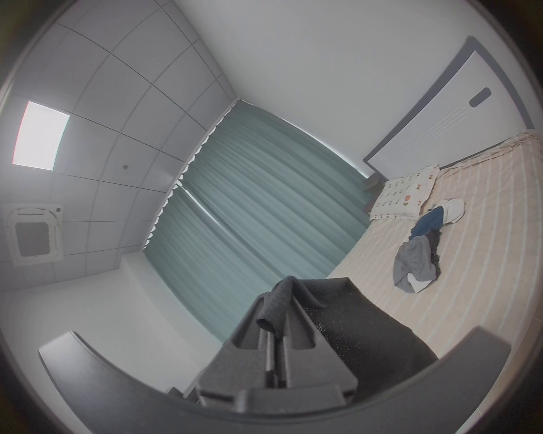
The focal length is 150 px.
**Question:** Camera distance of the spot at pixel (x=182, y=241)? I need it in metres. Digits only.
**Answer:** 2.102

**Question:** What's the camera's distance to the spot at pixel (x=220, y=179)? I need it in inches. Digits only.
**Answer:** 77.8

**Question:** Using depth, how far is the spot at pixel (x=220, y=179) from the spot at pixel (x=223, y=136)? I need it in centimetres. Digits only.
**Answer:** 67.9

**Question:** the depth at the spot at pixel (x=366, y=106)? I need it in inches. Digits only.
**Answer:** 29.9

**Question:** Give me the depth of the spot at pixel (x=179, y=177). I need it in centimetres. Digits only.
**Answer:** 213.3

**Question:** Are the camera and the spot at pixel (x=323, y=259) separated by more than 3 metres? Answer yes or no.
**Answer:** no

